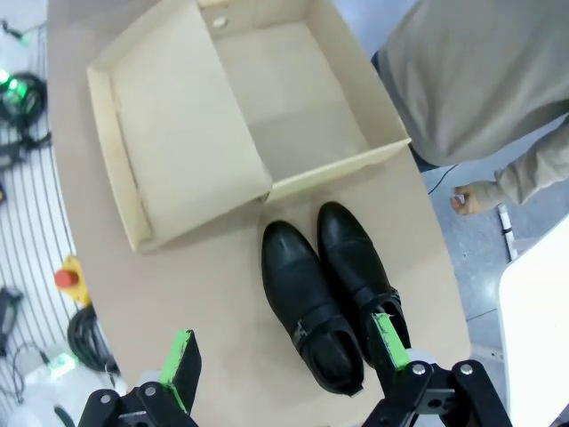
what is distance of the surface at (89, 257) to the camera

46.6 cm.

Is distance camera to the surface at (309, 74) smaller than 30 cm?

No.

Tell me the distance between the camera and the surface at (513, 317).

44.8 cm.

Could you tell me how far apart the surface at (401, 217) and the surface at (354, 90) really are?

21.3 cm.

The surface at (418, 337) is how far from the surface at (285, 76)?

46.8 cm.

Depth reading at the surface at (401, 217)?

46.9 cm.

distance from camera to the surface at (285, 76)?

49.8 cm.

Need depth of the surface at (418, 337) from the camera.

45.2 cm.

